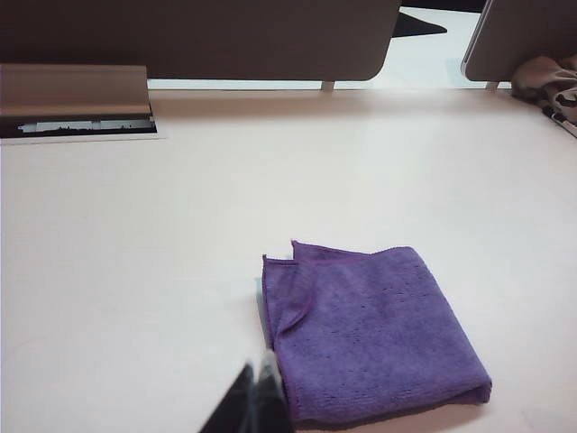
(1) Between the spot at 559,151 and the point at pixel 370,328, what's closest to the camera?
Solution: point at pixel 370,328
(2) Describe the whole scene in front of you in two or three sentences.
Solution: A folded purple cloth lies on a broad white tabletop, with the dark tip of my gripper just beside it at the bottom of the view. Along the far edge of the table are dark divider-like panels and a brownish flap over a dark slot on the left. Some bunched brown fabric is partly visible at the upper right.
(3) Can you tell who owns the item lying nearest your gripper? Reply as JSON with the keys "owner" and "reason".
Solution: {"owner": null, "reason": "I can't tell who owns it, because nothing in the photo shows that."}
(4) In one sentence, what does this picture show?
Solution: It shows a folded purple cloth on a white table, with my dark gripper reaching in from the bottom edge and dark panels along the back.
(5) Please tell me the depth of the spot at 444,353 as seen from the camera. I need it in mm. Digits only.
Solution: 310
